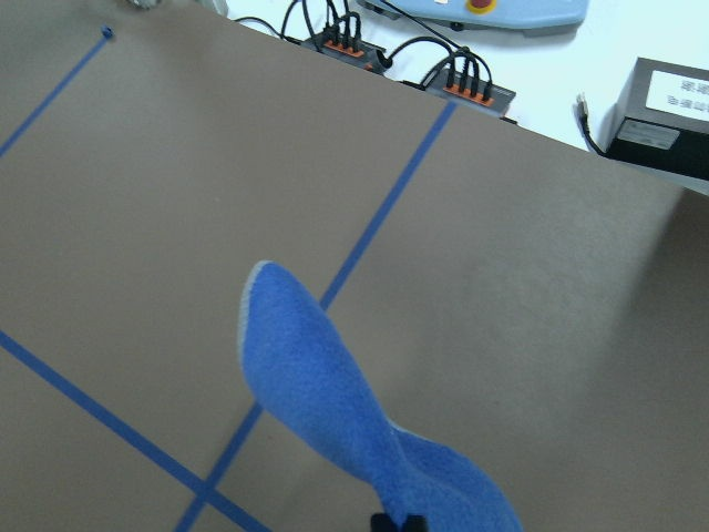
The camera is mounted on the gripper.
- Check whether the distance from the camera to pixel x=219, y=494 exceeds 200 millimeters. True or false?
= true
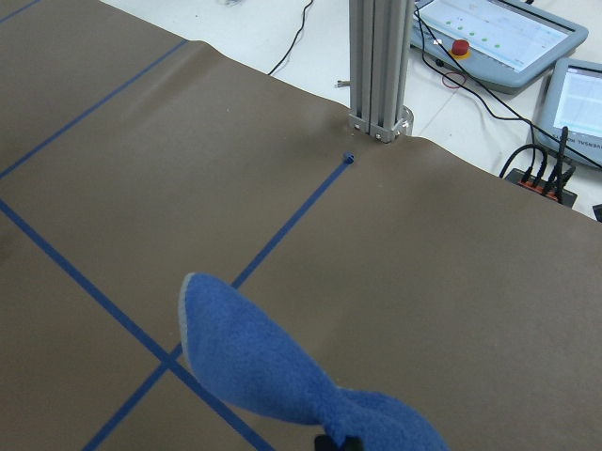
- Check whether the distance from the camera to pixel x=448, y=358 exceeds 300 millimeters. True or false?
= true
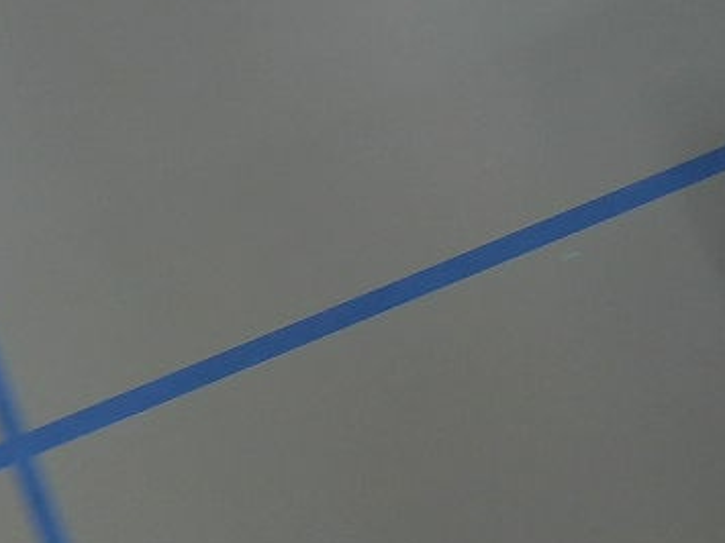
- Check whether the distance from the camera to pixel x=660, y=278 exceeds 180 millimeters. True or false?
= true
